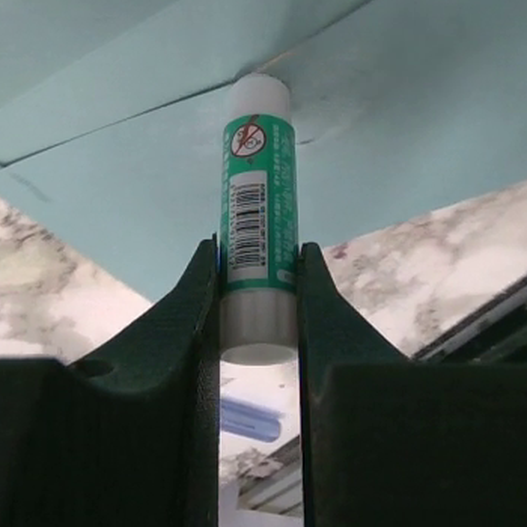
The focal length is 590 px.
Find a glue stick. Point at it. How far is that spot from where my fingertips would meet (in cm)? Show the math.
Where the fingertips would meet: pixel (265, 255), depth ≈ 14.9 cm
Glue stick: pixel (259, 199), depth ≈ 14.4 cm
Forward = object depth − fingertip depth = 14.4 − 14.9 = -0.5 cm
Right of the fingertips ≈ -0.1 cm
Down from the fingertips ≈ -1.4 cm
Straight-line distance = √(forward² + right² + down²) = √((-0.5)² + (-0.1)² + (-1.4)²) = 1.5 cm
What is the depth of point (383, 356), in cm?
8.0
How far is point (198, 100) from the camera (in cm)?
17.5
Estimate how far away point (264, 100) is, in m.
0.16
